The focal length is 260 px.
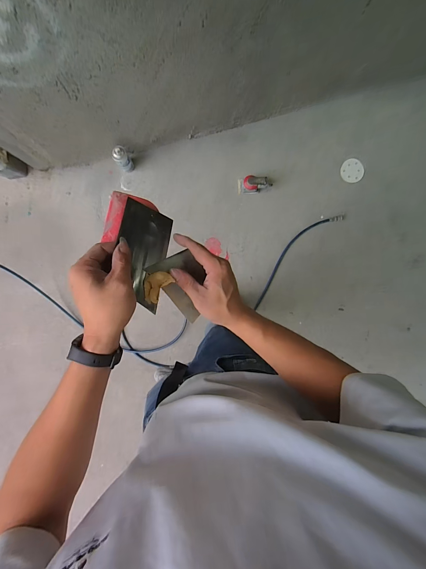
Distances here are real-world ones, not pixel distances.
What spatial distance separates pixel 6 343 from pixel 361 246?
1921mm

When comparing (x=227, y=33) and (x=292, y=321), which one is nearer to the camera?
(x=227, y=33)

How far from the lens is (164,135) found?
122.8cm

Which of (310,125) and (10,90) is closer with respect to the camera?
(10,90)

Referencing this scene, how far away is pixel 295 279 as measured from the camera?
1.371 metres

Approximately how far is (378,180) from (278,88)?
0.668 metres

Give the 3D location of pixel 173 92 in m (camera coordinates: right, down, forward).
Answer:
(-0.147, -0.718, 0.986)

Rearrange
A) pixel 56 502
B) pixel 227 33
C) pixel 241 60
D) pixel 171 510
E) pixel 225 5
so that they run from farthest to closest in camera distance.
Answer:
pixel 241 60, pixel 227 33, pixel 225 5, pixel 56 502, pixel 171 510

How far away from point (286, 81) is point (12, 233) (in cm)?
142.2

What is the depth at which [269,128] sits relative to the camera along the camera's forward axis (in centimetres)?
128.7

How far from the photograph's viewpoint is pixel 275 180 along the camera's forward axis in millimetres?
1303

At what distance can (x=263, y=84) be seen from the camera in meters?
1.052

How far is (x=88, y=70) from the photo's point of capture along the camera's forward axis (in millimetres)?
801

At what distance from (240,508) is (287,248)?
1265 millimetres

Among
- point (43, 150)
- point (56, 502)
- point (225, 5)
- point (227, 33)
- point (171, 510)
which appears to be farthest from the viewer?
point (43, 150)

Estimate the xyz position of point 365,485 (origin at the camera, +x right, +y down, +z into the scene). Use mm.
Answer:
(110, 145, 189)

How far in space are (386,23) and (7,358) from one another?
6.866ft

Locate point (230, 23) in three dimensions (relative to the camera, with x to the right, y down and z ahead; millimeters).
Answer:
(51, -746, 751)

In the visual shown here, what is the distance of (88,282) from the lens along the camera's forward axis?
29.7 cm

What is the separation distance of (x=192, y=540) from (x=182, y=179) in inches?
51.63

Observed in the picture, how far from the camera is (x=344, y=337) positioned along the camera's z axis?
1.387 meters

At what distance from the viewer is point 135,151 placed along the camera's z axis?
1.263 meters
